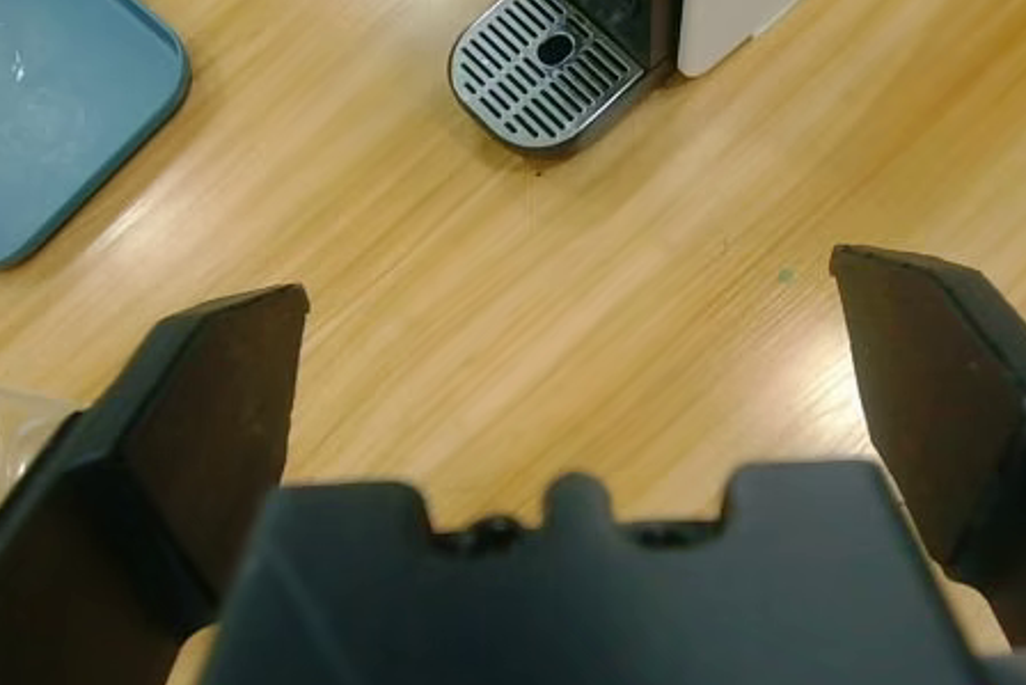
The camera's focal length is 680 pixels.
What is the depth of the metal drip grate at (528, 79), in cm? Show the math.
Physical span ≈ 7.4 cm
Endpoints: (484, 124), (588, 21)
Span in pixels = √((588 - 484)² + (124 - 21)²) = 146 px
Depth = focal length · physical span / span in pixels = 680 · 7.4 / 146 = 34.5 cm
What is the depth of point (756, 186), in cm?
34.0
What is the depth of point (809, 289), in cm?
32.7
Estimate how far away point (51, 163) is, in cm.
37.6
